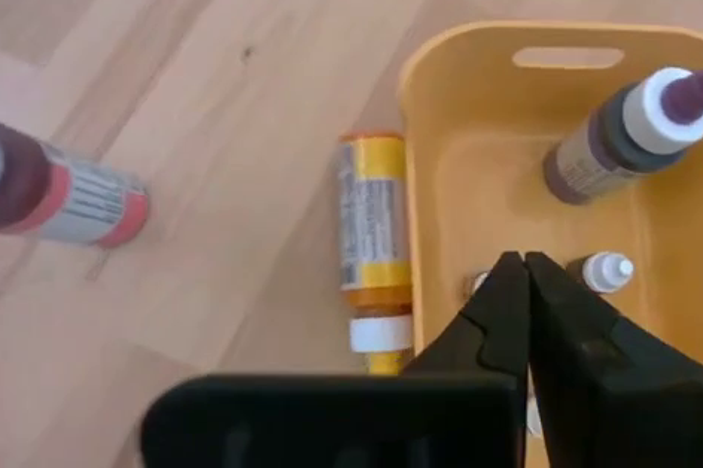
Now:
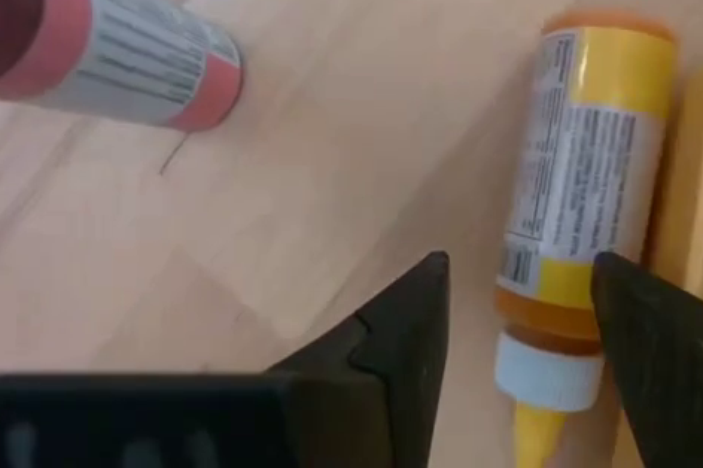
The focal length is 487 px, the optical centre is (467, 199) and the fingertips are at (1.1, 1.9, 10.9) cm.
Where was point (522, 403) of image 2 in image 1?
[370, 355]
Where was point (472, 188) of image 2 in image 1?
[316, 243]
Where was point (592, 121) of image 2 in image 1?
[370, 186]
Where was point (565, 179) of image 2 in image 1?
[362, 219]
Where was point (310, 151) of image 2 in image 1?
[203, 244]
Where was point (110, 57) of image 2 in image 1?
[77, 199]
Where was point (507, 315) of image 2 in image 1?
[351, 305]
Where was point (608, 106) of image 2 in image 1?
[377, 177]
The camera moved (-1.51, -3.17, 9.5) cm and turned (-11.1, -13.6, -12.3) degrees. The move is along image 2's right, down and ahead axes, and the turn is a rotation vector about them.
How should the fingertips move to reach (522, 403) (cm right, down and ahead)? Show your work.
In image 1: (370, 355)
Lens distortion: small
With the camera's turn undone = (370, 355) rotated by (11.1, 13.6, 12.3) degrees = (469, 243)
Disparity in y = 243 - 403 = -160 px
Pixels from centre = 243 - 199 = 44 px
Depth = (focal length · move down - pixels from centre · move ahead) / disparity = (487 · (-3.17) - 44 · 9.5) / (-160) = (-1543.79 - 418) / (-160) = -1961.79 / (-160) = 12.3 cm
Right of the camera = (x - centre x) · depth / focal length = (522 - 467) · 12.3 / 487 = 1.4 cm
Down from the camera = (y - centre y) · depth / focal length = (403 - 199) · 12.3 / 487 = 5.2 cm
Offset = (right, down, depth) - fingertips = (1.4, 5.2, 12.3) - (1.1, 1.9, 10.9) = (0.3, 3.3, 1.4) cm
Between the fingers? no
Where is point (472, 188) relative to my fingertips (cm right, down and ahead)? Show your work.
In image 1: (316, 243)
Lens distortion: small
With the camera's turn undone = (316, 243) rotated by (11.1, 13.6, 12.3) degrees = (439, 129)
Disparity in y = 129 - 188 = -59 px
Pixels from centre = 129 - 199 = -70 px
Depth = (focal length · move down - pixels from centre · move ahead) / disparity = (487 · (-3.17) - (-70) · 9.5) / (-59) = (-1543.79 - (-665)) / (-59) = -878.79 / (-59) = 14.9 cm
Right of the camera = (x - centre x) · depth / focal length = (472 - 467) · 14.9 / 487 = 0.2 cm
Down from the camera = (y - centre y) · depth / focal length = (188 - 199) · 14.9 / 487 = -0.3 cm
Offset = (right, down, depth) - fingertips = (0.2, -0.3, 14.9) - (1.1, 1.9, 10.9) = (-0.9, -2.2, 4.0) cm
Between the fingers? no
